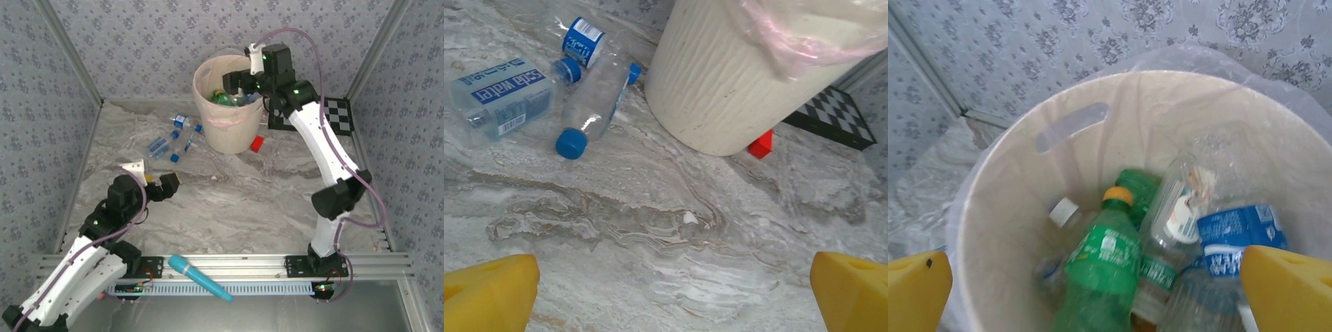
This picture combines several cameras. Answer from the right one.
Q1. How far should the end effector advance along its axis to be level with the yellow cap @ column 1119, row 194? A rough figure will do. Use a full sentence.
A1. To be level with the yellow cap @ column 1119, row 194, the gripper must still advance 18 cm.

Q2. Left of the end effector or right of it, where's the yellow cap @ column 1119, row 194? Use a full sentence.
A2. To bring the tool in line with the yellow cap @ column 1119, row 194, nudge it right.

